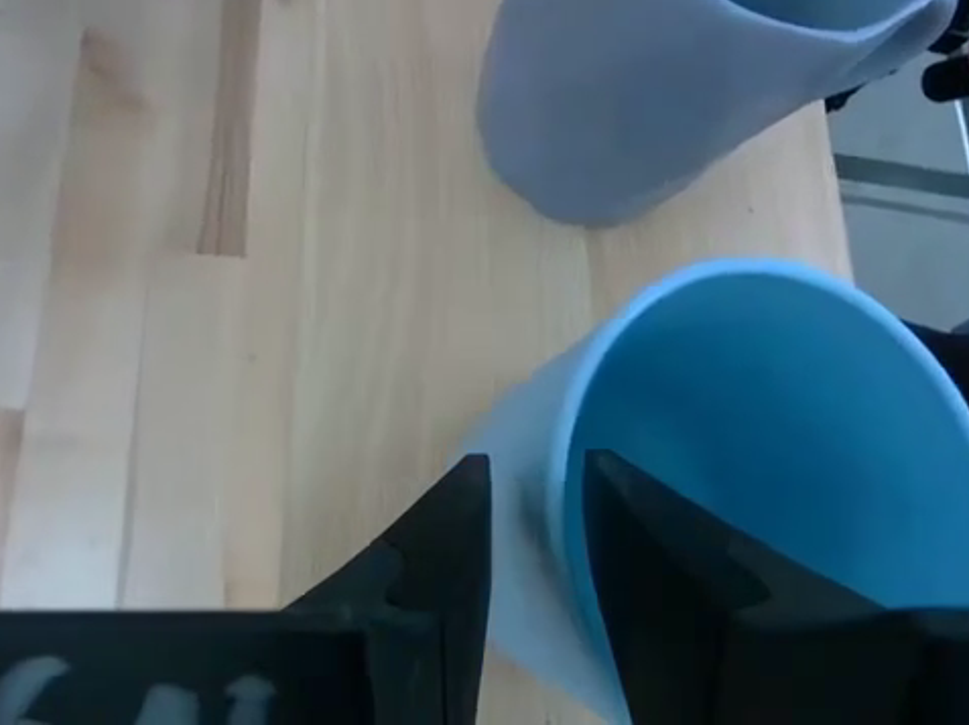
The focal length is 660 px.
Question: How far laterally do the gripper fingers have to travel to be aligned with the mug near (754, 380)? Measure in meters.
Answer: Right 0.049 meters.

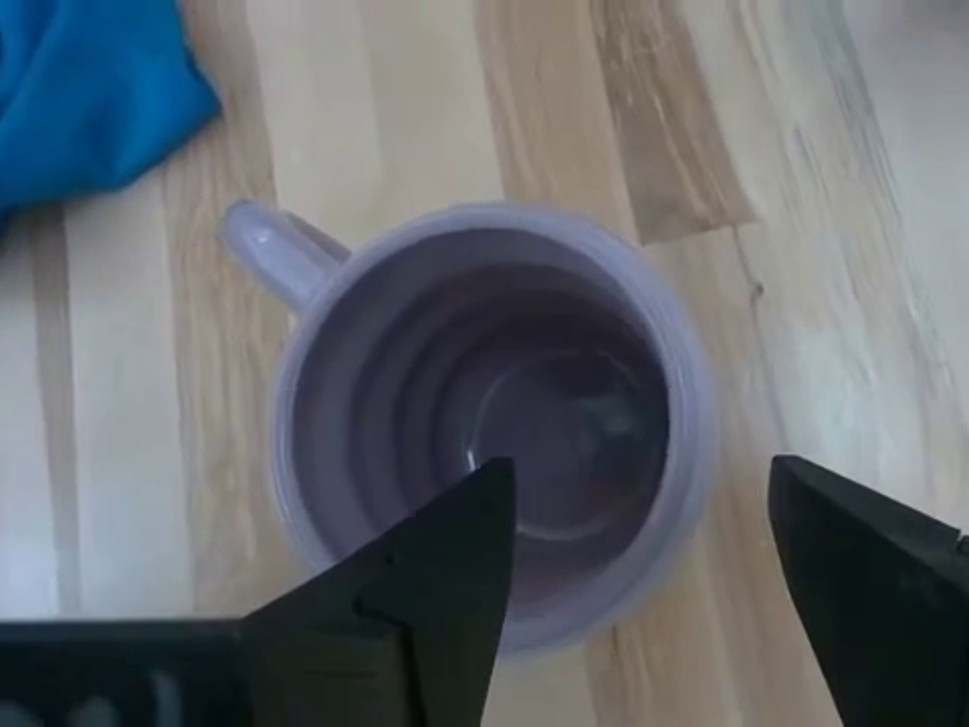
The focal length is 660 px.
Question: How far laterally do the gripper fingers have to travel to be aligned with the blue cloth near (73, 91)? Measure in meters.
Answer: Left 0.206 meters.

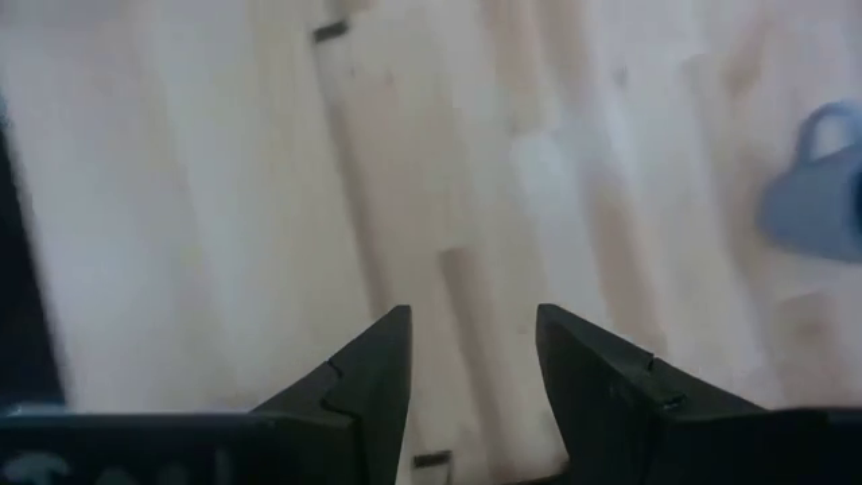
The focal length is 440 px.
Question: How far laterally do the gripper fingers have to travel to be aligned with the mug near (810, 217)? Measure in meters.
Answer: Right 0.259 meters.

